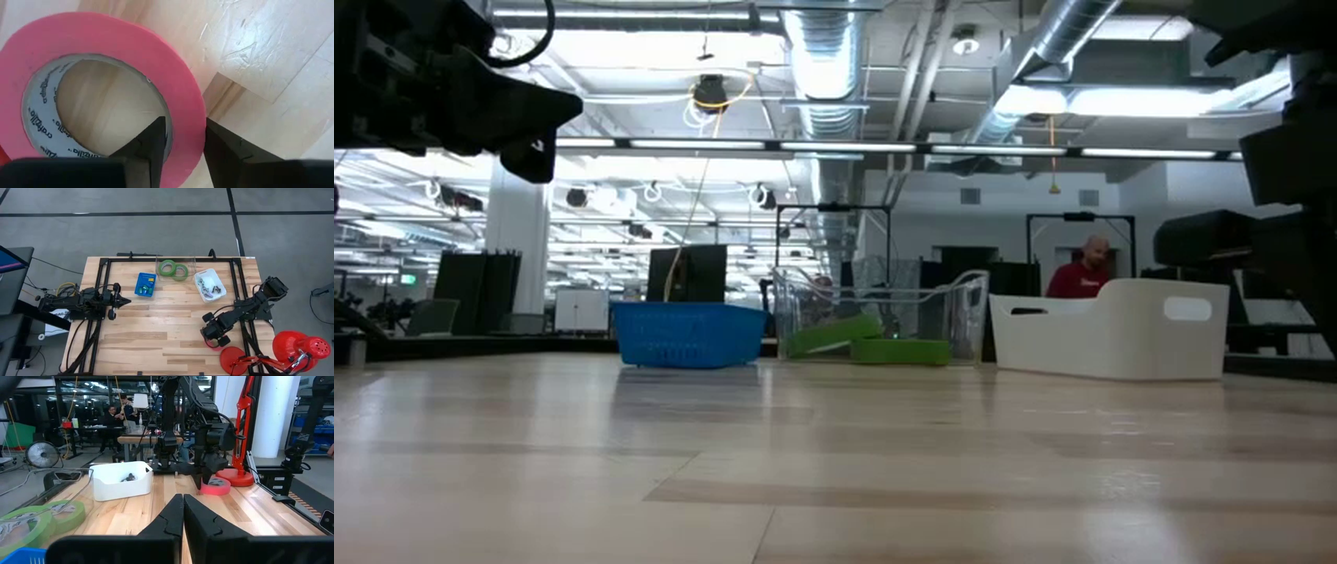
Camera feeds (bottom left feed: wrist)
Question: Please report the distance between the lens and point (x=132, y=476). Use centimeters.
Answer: approx. 65.0 cm

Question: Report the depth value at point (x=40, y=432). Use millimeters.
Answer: approx. 4383 mm

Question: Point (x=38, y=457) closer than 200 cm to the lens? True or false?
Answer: false

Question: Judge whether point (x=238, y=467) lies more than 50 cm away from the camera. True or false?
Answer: true

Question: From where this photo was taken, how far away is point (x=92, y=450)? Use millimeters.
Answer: approx. 4880 mm

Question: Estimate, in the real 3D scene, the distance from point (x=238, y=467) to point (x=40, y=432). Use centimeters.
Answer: approx. 528.2 cm

